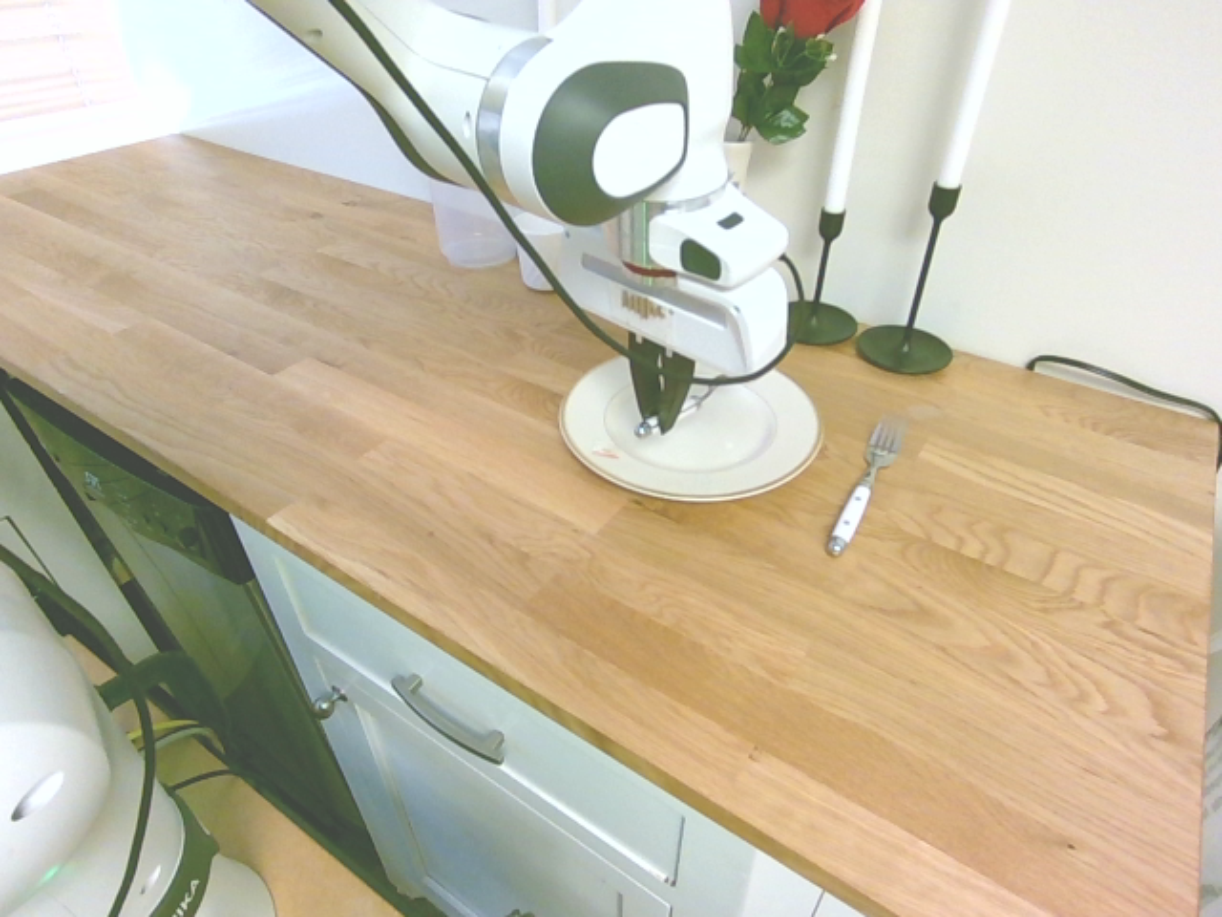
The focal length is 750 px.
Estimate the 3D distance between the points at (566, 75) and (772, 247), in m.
0.178
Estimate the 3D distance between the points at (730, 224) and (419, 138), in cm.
19.8
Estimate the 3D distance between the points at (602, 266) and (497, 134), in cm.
19.1
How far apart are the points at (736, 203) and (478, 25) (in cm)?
19.0
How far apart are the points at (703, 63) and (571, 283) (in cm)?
21.8
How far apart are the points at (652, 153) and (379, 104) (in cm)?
16.6
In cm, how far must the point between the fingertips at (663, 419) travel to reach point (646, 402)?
2.5
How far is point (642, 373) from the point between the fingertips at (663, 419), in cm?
5.2
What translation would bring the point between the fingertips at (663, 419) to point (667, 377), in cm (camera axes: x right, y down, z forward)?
-0.1, -3.1, -5.1
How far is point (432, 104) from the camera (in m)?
0.424
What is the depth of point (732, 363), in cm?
53.0
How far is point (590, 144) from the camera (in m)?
0.379
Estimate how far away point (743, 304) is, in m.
0.486
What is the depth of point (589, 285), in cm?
59.6
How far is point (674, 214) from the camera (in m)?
0.480
